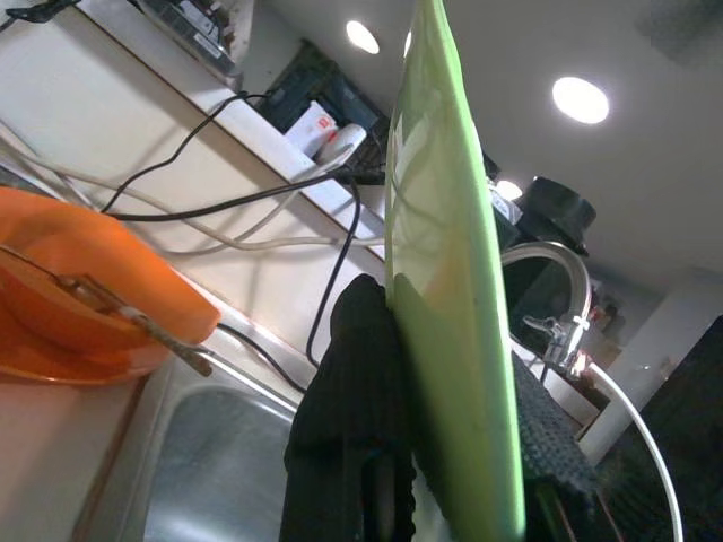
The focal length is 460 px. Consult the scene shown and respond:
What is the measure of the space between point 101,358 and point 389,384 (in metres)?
0.322

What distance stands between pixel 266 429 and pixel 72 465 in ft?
0.846

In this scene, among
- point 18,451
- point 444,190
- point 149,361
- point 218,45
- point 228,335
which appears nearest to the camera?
point 444,190

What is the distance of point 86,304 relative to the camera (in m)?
0.344

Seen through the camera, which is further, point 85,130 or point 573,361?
point 85,130

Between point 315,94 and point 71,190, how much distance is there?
30.2 centimetres

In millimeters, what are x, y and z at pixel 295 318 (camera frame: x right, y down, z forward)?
(-91, 53, 602)

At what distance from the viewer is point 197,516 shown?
488 millimetres

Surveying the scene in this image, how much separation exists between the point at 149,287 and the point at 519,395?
0.420 metres

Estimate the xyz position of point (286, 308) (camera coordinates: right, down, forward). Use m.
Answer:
(-0.102, 0.039, 0.595)

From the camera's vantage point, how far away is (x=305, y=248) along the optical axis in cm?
58.1

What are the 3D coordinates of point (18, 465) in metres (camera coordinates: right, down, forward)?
(-0.176, 0.094, 0.233)

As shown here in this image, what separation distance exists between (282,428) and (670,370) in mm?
549

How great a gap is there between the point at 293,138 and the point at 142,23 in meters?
0.198

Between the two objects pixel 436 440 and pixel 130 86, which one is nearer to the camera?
pixel 436 440

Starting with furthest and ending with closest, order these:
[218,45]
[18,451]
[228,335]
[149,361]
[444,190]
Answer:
[228,335], [218,45], [149,361], [18,451], [444,190]

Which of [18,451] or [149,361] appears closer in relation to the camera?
[18,451]

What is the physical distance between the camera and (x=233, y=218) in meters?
0.545

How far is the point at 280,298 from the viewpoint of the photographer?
59.0 cm

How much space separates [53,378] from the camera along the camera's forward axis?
286 millimetres

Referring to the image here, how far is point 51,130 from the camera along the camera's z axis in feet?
1.547

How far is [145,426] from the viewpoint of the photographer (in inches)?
12.69

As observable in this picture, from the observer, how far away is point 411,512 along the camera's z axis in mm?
63
